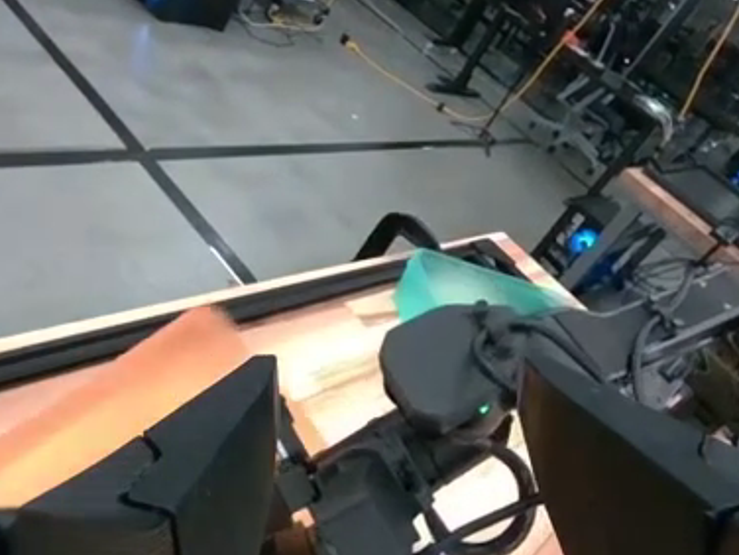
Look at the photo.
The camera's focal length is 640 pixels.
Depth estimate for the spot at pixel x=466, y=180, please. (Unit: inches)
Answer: 145.9 inches
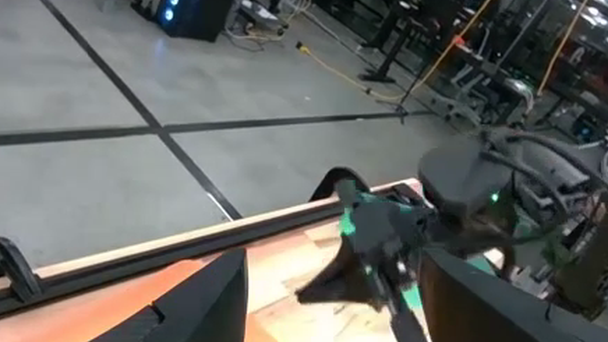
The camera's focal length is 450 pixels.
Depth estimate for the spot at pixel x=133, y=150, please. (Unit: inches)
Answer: 81.7 inches
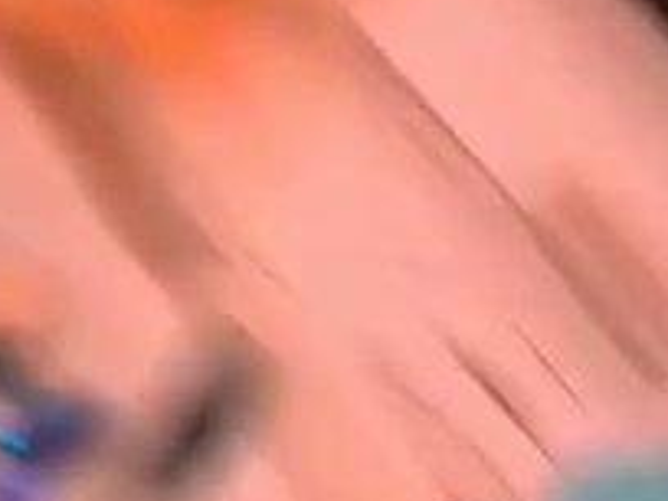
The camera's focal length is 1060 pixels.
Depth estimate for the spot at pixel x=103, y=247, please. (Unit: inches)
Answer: 18.0 inches
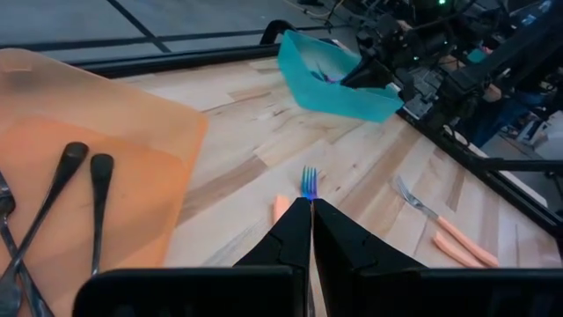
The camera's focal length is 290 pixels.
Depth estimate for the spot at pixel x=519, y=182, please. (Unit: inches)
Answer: 29.7 inches
